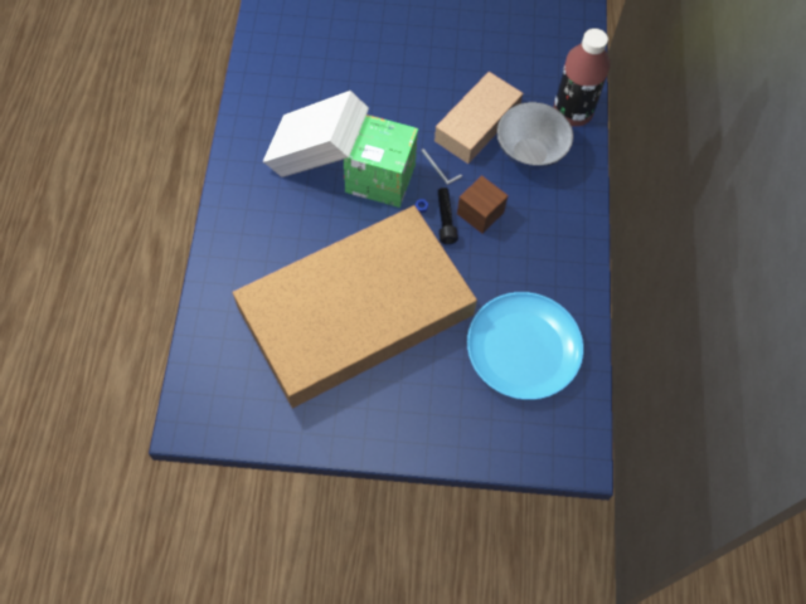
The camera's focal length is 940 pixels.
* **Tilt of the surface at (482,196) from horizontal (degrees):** 0
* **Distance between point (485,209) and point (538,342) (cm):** 18
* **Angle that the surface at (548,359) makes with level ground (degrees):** 0
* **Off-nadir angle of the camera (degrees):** 25
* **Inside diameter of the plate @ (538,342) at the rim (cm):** 14
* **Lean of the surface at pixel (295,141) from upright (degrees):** 47
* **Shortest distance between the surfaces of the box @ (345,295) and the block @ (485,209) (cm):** 6
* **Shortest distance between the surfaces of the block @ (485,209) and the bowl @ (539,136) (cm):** 5
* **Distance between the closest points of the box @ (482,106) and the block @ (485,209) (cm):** 5
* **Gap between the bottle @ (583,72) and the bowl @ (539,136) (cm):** 2
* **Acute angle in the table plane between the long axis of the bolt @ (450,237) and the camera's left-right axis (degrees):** 85
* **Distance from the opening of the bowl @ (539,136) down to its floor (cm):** 5
